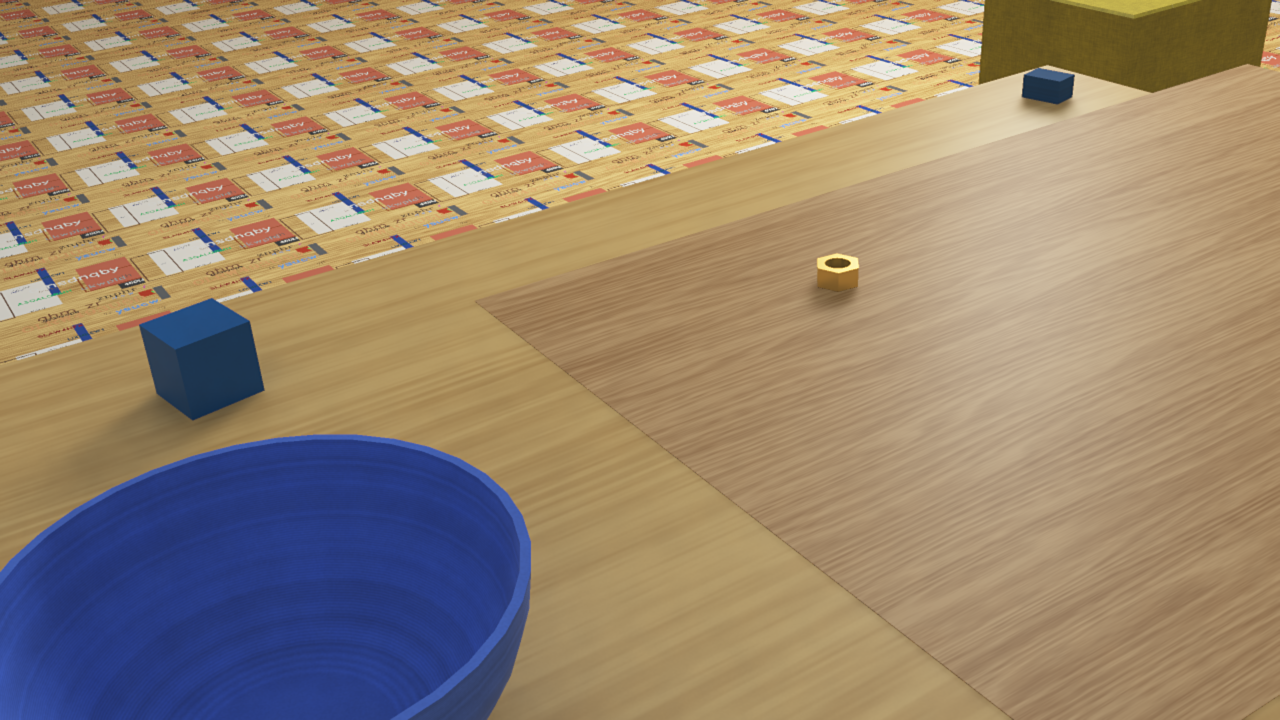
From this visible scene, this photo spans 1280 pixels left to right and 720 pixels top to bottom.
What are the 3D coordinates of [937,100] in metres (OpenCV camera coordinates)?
(0.197, -0.172, 0.877)

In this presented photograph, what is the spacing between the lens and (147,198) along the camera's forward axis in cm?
256.5

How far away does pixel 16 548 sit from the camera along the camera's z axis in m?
0.480

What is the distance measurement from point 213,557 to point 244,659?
0.033 meters

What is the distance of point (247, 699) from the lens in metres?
0.398

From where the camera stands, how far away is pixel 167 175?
2675 mm

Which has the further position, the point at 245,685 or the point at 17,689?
the point at 245,685

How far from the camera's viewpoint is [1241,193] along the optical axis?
712 mm

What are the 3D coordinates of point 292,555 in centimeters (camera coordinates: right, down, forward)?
(-11.1, 6.2, 42.1)

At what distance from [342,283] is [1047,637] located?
1.306 ft

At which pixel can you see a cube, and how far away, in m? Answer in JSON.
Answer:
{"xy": [202, 358], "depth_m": 0.549}

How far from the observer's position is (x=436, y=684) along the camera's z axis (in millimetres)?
393

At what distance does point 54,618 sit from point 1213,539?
1.208ft

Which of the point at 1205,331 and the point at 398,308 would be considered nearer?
the point at 1205,331

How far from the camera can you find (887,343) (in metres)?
0.583

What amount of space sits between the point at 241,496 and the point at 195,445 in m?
0.133

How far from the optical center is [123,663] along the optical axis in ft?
1.278

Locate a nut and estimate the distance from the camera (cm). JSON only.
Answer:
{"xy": [837, 272], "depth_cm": 62.6}

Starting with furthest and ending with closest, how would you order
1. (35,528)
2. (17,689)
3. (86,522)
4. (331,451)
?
(35,528) → (331,451) → (86,522) → (17,689)
